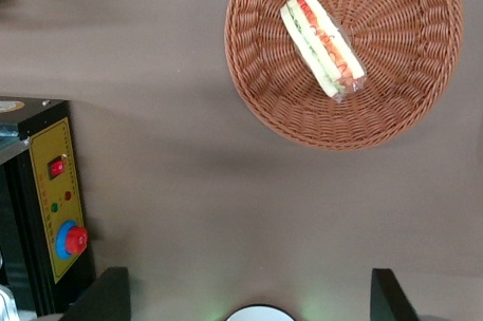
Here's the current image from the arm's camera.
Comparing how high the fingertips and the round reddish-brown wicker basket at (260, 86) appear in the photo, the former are lower.
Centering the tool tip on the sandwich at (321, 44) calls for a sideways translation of 58 mm right.
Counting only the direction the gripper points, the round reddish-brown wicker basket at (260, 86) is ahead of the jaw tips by 411 mm.
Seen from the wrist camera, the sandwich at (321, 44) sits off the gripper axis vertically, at 112 mm up.
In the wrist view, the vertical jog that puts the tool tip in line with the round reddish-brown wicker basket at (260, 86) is 63 mm up.
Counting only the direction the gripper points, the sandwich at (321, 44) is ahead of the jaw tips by 334 mm.
